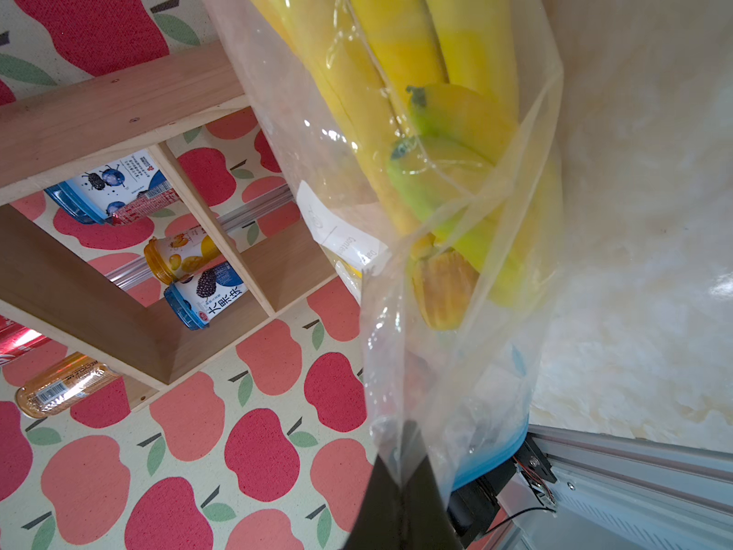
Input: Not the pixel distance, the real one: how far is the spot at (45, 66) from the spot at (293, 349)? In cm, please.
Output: 64 centimeters
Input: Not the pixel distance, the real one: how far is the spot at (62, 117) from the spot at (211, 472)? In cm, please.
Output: 68 centimeters
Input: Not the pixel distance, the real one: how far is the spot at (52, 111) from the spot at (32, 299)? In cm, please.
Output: 22 centimeters
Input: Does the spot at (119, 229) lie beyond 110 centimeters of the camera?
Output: no
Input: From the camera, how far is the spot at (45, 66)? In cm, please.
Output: 47 centimeters
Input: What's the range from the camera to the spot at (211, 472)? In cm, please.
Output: 74 centimeters
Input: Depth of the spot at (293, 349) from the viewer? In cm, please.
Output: 84 centimeters
